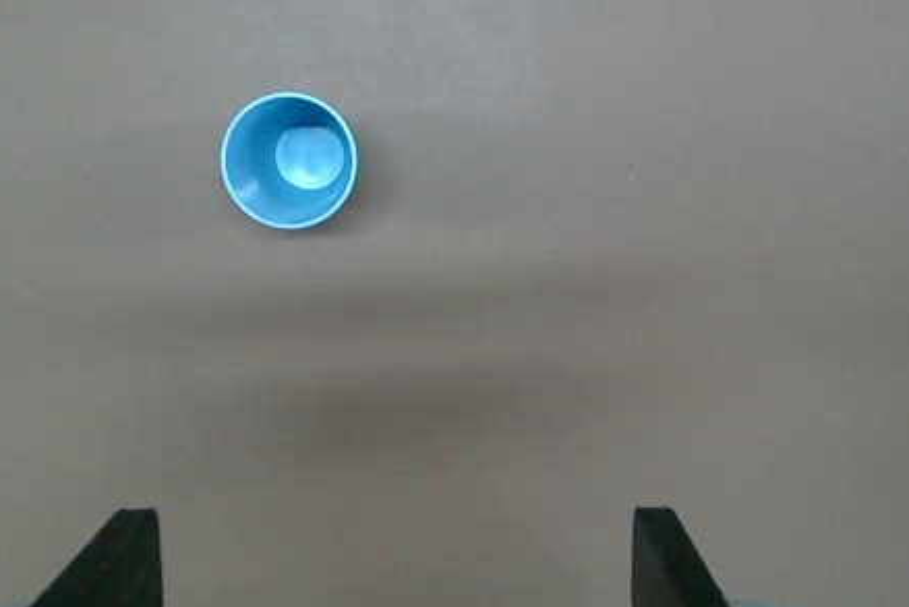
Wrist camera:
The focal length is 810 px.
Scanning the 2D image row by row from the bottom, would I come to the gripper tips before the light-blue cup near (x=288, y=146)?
Yes
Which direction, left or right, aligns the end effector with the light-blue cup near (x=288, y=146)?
Left
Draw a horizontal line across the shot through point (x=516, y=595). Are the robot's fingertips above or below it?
Above
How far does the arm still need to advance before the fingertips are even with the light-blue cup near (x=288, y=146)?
15.7 in
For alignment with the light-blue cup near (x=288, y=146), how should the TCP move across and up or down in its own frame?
4.0 in to the left, 3.2 in up
